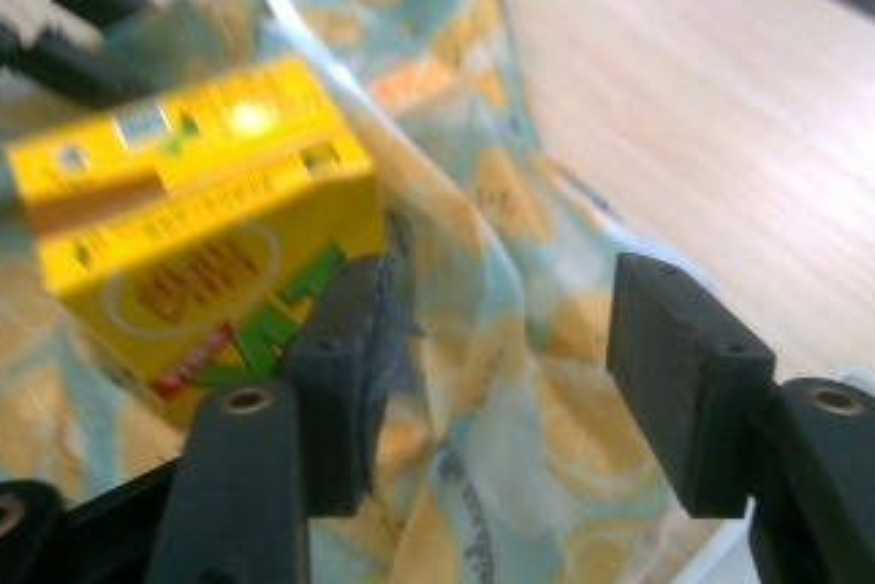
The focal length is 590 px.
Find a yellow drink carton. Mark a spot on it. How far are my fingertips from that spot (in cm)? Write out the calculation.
Where the fingertips would meet: at (493, 292), depth ≈ 11.2 cm
Yellow drink carton: at (191, 262), depth ≈ 12.1 cm
Ahead = object depth − fingertip depth = 12.1 − 11.2 = 0.9 cm
Right of the fingertips ≈ -6.1 cm
Down from the fingertips ≈ -0.6 cm
Total distance = √(ahead² + right² + down²) = √(0.9² + (-6.1)² + (-0.6)²) = 6.2 cm
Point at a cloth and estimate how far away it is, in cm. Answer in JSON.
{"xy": [414, 6], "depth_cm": 26.1}
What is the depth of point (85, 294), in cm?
11.2
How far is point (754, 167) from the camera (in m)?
0.27
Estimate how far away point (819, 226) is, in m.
0.25
